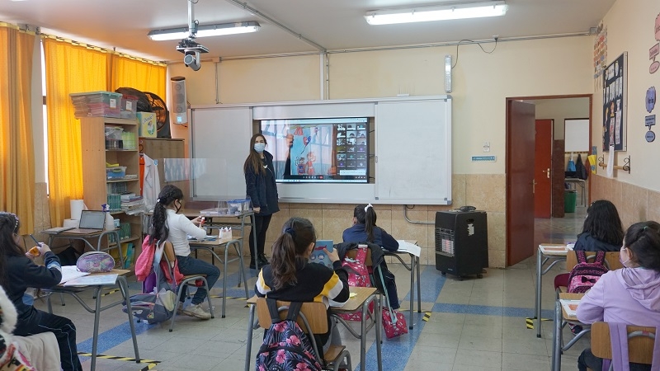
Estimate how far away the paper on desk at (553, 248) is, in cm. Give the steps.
Edges: (537, 249), (568, 249)
Physical size ~ 23.5 cm
Size in pixels = 568 - 537 = 31 px
Focal length ~ 560 px
Depth = focal length * physical size / size in pixels = 560 * 23.5 / 31 = 424.5 cm
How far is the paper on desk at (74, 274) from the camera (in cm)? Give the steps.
Edges: (60, 283), (89, 273)
Physical size ~ 19.8 cm
Size in pixels = sqrt((89 - 60)**2 + (283 - 273)**2) = 31 px
Depth = focal length * physical size / size in pixels = 560 * 19.8 / 31 = 357.7 cm
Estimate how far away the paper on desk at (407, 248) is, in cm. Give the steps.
Edges: (398, 244), (421, 250)
Physical size ~ 18.9 cm
Size in pixels = sqrt((421 - 398)**2 + (250 - 244)**2) = 24 px
Depth = focal length * physical size / size in pixels = 560 * 18.9 / 24 = 441.0 cm
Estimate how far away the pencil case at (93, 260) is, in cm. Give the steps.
Edges: (76, 262), (115, 262)
Physical size ~ 25.0 cm
Size in pixels = 115 - 76 = 39 px
Depth = focal length * physical size / size in pixels = 560 * 25.0 / 39 = 359.0 cm
